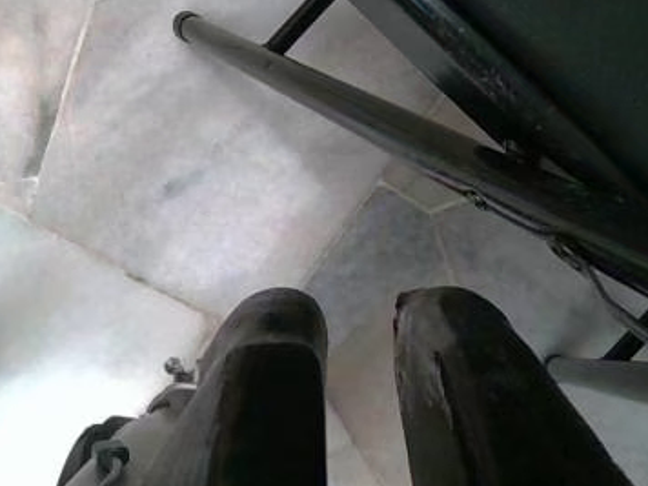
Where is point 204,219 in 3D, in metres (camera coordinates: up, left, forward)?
(0.020, 0.105, 0.646)

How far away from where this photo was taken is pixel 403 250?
0.652 m

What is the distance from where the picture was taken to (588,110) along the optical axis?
210 millimetres

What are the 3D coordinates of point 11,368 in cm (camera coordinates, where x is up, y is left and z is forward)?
(-11.1, 27.5, 64.2)

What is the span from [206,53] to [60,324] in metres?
0.268

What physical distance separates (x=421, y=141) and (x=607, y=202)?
7.5 centimetres

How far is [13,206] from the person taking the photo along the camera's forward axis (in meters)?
0.637

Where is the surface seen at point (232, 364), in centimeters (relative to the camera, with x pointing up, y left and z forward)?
(-1.4, 1.0, 8.2)

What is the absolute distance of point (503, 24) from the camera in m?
0.209

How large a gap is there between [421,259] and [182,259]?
0.210 meters

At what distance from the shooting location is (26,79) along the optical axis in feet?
2.046

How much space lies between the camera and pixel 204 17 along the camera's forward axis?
0.635 metres

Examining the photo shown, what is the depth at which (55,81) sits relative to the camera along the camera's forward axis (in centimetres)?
62.5

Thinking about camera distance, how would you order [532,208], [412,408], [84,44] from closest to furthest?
[412,408]
[532,208]
[84,44]

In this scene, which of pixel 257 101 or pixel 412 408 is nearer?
pixel 412 408

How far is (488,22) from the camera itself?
0.209 metres

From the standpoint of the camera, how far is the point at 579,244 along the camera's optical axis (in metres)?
0.217

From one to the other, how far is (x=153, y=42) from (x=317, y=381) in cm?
59.1

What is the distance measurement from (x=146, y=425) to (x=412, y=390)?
0.246 m

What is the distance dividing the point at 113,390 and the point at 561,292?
0.407 metres

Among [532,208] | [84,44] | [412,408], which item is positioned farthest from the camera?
[84,44]

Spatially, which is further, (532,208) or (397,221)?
(397,221)

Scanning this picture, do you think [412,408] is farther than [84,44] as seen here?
No
